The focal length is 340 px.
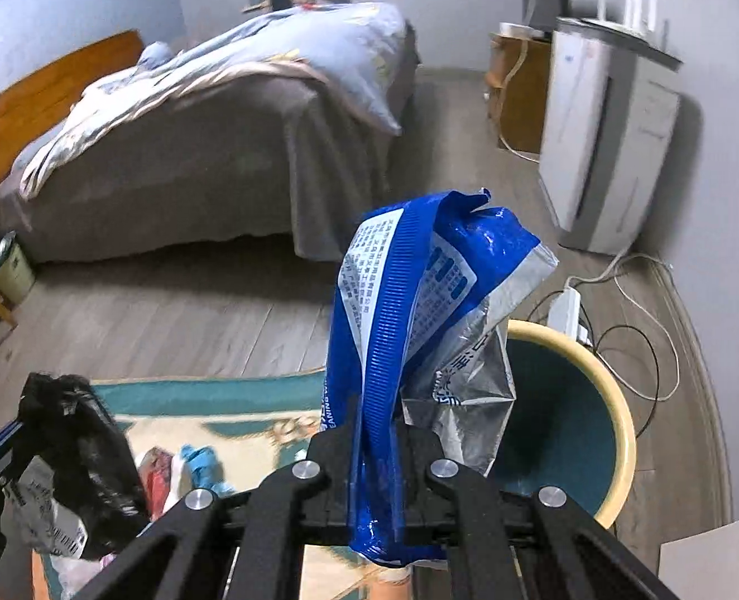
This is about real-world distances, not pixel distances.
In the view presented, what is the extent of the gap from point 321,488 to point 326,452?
0.043 ft

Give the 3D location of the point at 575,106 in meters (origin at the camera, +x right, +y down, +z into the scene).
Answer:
(0.504, -0.489, 0.638)

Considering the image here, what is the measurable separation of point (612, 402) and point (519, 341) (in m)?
0.128

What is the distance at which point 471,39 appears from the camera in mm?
2164

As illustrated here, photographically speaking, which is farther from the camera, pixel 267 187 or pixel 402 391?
pixel 267 187

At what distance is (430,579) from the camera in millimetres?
373

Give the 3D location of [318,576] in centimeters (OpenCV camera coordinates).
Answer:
(-4.6, 23.7, 22.4)

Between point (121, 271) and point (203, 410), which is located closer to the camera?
point (203, 410)

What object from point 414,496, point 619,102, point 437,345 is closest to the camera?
point 414,496

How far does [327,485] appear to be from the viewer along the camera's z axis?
73 mm

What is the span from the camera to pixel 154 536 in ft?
0.160

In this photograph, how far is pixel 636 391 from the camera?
0.532 meters

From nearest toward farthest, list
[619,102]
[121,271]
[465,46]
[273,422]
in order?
[273,422] < [619,102] < [121,271] < [465,46]

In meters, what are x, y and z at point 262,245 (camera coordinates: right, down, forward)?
(-0.307, -0.159, 0.943)

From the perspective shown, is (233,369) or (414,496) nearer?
(414,496)

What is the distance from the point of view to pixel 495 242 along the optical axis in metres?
0.111

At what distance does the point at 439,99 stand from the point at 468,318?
2.219 meters

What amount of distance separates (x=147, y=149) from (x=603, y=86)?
1027mm

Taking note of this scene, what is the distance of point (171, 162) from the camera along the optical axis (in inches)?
25.03

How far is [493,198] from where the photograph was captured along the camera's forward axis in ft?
3.326

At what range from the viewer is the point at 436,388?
0.110 meters

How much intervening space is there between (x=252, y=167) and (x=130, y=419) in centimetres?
49.0

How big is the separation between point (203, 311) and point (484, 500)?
33.72 inches
